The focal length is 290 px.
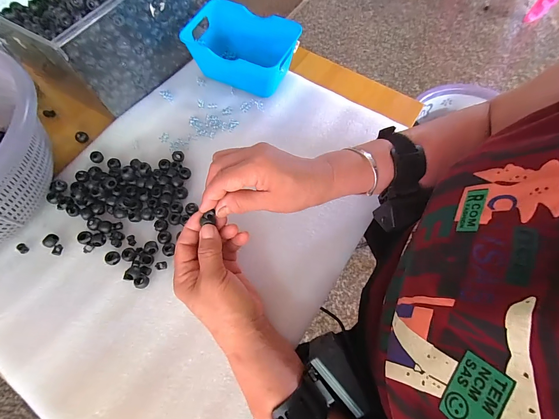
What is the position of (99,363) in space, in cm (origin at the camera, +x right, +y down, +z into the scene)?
(-17.8, 15.2, 28.4)

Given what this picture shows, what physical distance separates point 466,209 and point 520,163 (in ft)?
0.132

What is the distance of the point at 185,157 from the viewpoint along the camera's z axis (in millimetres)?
393

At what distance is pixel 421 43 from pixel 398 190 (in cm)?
126.1

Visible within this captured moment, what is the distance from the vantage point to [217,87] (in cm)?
45.0

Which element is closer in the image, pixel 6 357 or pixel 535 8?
pixel 6 357

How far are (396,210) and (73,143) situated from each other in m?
0.442

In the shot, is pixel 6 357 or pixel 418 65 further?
pixel 418 65

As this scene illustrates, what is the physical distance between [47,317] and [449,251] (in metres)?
0.384

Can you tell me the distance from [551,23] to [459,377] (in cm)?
184.5

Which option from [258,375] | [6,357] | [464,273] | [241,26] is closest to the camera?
[464,273]

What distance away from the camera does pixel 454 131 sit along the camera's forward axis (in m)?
0.304

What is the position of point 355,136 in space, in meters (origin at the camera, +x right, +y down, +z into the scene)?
(0.110, -0.105, 0.417)

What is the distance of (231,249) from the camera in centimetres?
31.1

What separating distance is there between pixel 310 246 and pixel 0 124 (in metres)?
0.464

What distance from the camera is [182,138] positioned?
408 millimetres

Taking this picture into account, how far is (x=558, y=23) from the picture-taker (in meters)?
1.283

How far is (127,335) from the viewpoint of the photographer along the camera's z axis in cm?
29.9

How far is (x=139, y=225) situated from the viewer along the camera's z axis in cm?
34.9

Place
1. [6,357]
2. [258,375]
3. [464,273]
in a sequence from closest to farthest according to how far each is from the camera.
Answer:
[464,273] < [258,375] < [6,357]

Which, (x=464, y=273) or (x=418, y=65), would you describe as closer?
(x=464, y=273)

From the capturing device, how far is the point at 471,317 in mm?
154

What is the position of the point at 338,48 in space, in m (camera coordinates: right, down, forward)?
(0.253, -0.692, 1.235)
